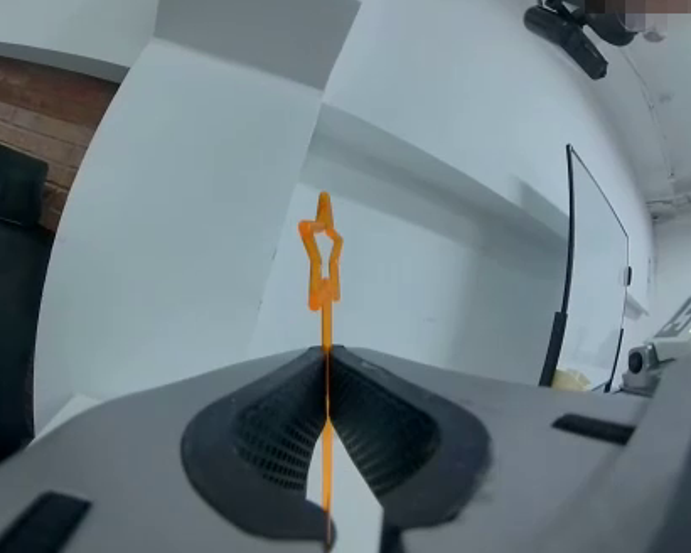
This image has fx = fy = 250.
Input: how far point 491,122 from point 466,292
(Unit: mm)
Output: 605 mm
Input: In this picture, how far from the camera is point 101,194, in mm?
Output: 310 mm
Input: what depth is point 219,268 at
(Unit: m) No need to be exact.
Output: 0.41 m
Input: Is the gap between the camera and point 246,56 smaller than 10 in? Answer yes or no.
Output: no
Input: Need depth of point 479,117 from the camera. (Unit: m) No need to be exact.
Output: 0.69 m
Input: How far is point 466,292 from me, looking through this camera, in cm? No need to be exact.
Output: 90 cm
